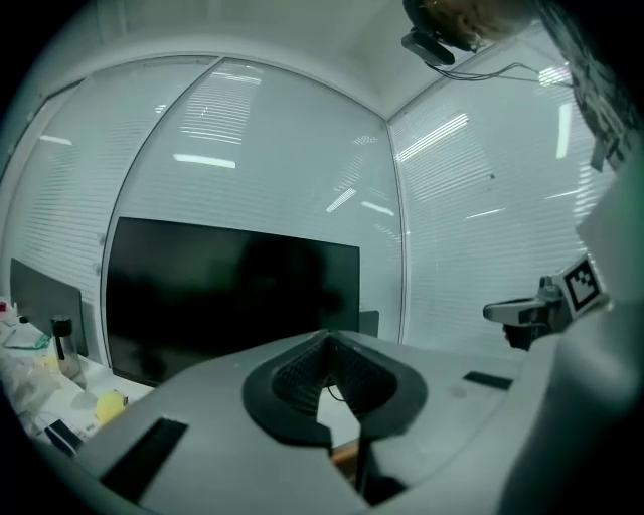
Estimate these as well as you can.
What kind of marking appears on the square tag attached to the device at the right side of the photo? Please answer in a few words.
A black-and-white blocky pattern

Distance from the spot at pixel <322, 325> to the black monitor at <230, 302>, in m?
From the black monitor at <230, 302> to the spot at pixel <322, 325> it is 0.204 m.

What depth would a depth sensor at the camera report for the black monitor at <230, 302>, in m?
Measured from the camera, the black monitor at <230, 302> is 0.263 m away.

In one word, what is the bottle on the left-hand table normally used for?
Drinking

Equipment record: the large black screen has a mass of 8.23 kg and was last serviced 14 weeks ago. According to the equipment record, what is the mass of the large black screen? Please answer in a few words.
8.23 kg

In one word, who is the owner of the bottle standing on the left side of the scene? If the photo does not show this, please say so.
Unknown

